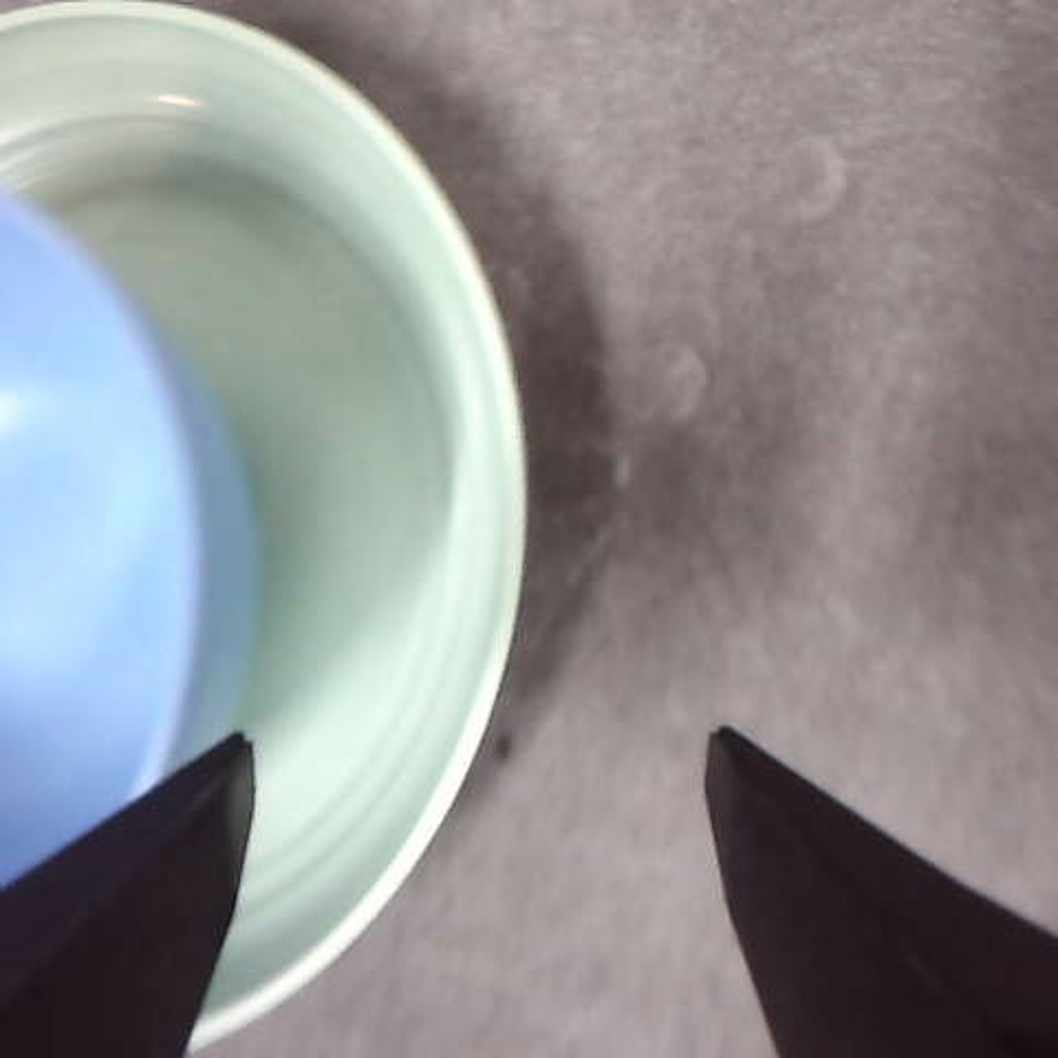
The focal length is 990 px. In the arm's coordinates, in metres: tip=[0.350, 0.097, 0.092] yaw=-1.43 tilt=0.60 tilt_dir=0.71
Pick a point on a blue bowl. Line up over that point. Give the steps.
Blue bowl: pixel (9, 563)
Going straight down, the gripper lands at: (599, 730)
Error right in the picture: about -0.127 m
Error up in the picture: about 0.031 m
Picture right, in the arm's axes = (cos(yaw), sin(yaw)) = (cos(-1.43), sin(-1.43)) = (0.140, -0.990)
Picture up, in the arm's axes = (-sin(yaw), cos(yaw)) = (0.990, 0.140)
Move = error right * picture right + error up * picture up = -0.127 * (0.140, -0.990) + 0.031 * (0.990, 0.140) = (0.013, 0.130) m
Target = tip + move = (0.350, 0.097) + (0.013, 0.130) = (0.363, 0.227) m
Length of the move = sqrt(0.013^2 + 0.130^2) = 0.131 m
Lined up before moving (within 0.02 m)? 0.131 >= 0.02, so no
